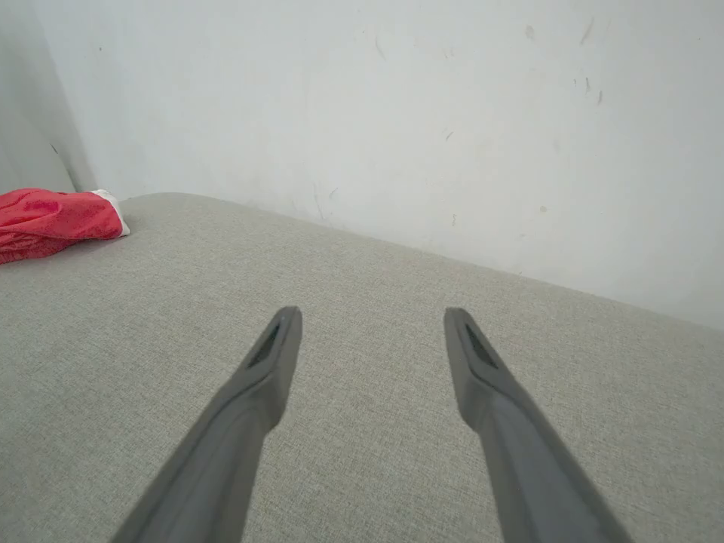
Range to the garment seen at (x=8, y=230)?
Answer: 40.0 cm
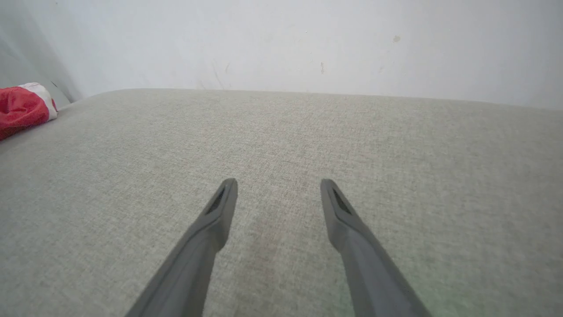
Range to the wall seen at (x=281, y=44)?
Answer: 42.5 cm
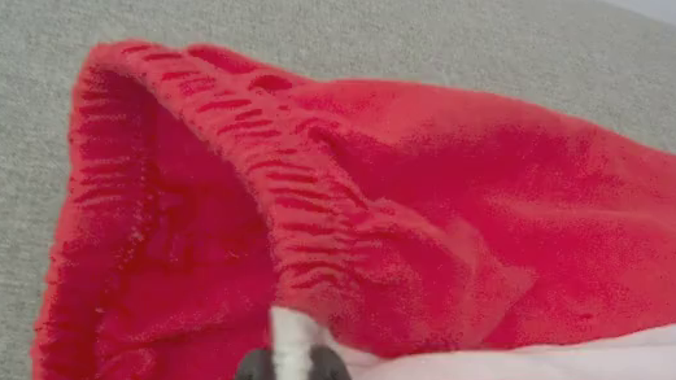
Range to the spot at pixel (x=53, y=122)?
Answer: 17.5 cm
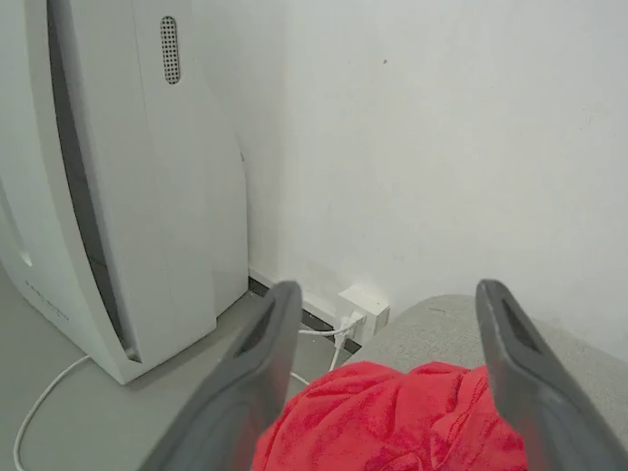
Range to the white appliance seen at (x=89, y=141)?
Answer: 63.0 cm
